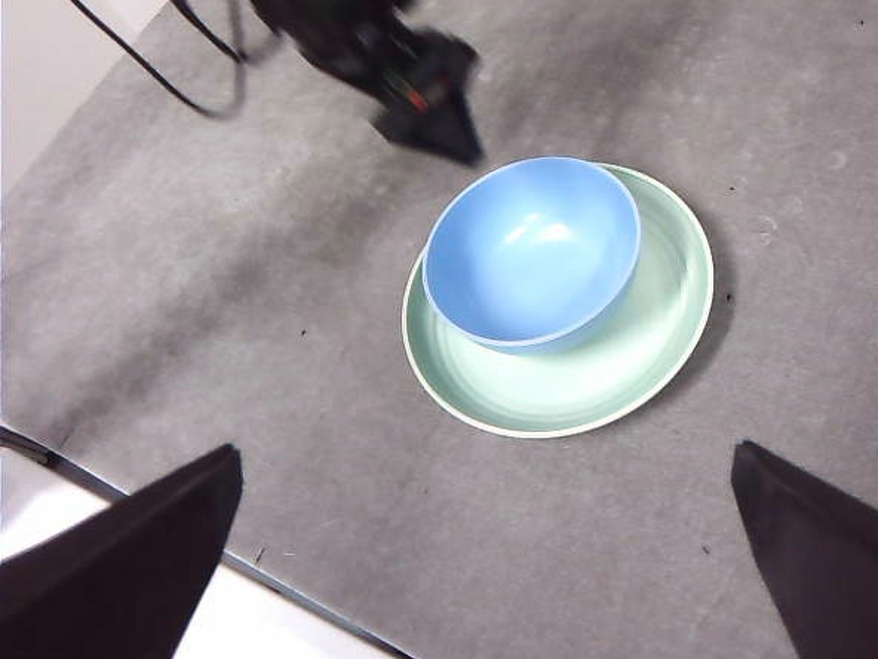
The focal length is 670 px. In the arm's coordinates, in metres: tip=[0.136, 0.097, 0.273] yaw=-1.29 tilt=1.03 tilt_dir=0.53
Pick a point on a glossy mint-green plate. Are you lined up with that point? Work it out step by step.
Glossy mint-green plate: pixel (571, 391)
Going straight down, the gripper lands at: (686, 655)
Gap right in the image ≈ -0.043 m
Gap up in the image ≈ 0.142 m
Image right, in the arm's axes = (cos(yaw), sin(yaw)) = (cos(-1.29), sin(-1.29)) = (0.277, -0.961)
Image up, in the arm's axes = (-sin(yaw), cos(yaw)) = (0.961, 0.277)
Move = gap right × image right + gap up × image up = -0.043 × (0.277, -0.961) + 0.142 × (0.961, 0.277) = (0.125, 0.081) m
New position = tip + move = (0.136, 0.097) + (0.125, 0.081) = (0.261, 0.178) m
Distance to move = √(0.125² + 0.081²) = 0.149 m
Lined up (within 0.02 m)? 0.149 ≥ 0.02, so no
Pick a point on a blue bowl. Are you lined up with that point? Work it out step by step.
Blue bowl: pixel (531, 253)
Going straight down, the gripper lands at: (686, 655)
Gap right in the image ≈ -0.063 m
Gap up in the image ≈ 0.250 m
Image right, in the arm's axes = (cos(yaw), sin(yaw)) = (cos(-1.29), sin(-1.29)) = (0.277, -0.961)
Image up, in the arm's axes = (-sin(yaw), cos(yaw)) = (0.961, 0.277)
Move = gap right × image right + gap up × image up = -0.063 × (0.277, -0.961) + 0.250 × (0.961, 0.277) = (0.223, 0.130) m
New position = tip + move = (0.136, 0.097) + (0.223, 0.130) = (0.359, 0.227) m
Distance to move = √(0.223² + 0.130²) = 0.258 m
Lined up (within 0.02 m)? 0.258 ≥ 0.02, so no
